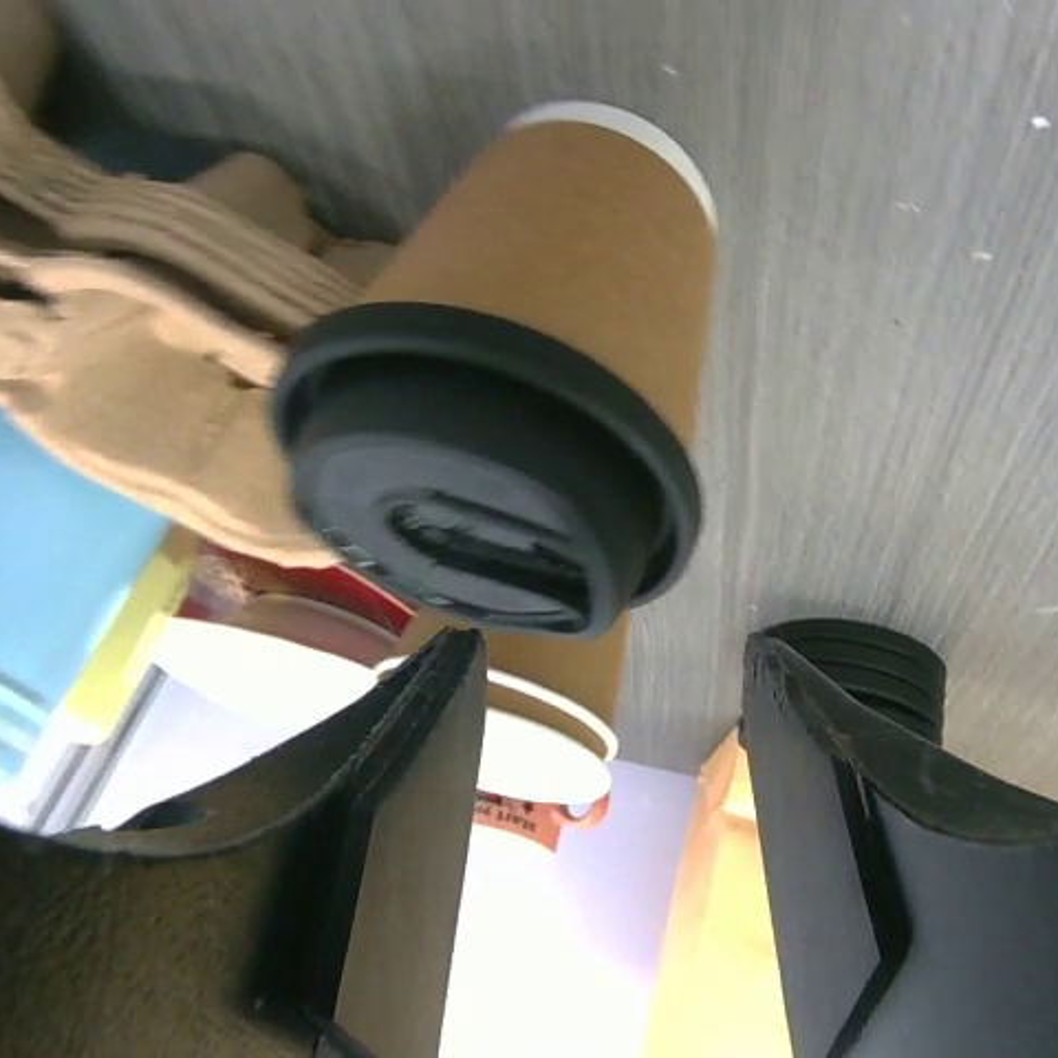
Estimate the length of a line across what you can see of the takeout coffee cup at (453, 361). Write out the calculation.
Physical size ~ 7.8 cm
Endpoints: (294, 352), (699, 376)
Size in pixels = sqrt((699 - 294)**2 + (376 - 352)**2) = 406 px
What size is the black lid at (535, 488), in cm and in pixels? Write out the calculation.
Physical size ~ 8.3 cm
Endpoints: (274, 393), (690, 544)
Size in pixels = sqrt((690 - 274)**2 + (544 - 393)**2) = 443 px
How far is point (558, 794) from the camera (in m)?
0.316
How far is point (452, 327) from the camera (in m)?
0.142
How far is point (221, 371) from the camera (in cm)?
26.5
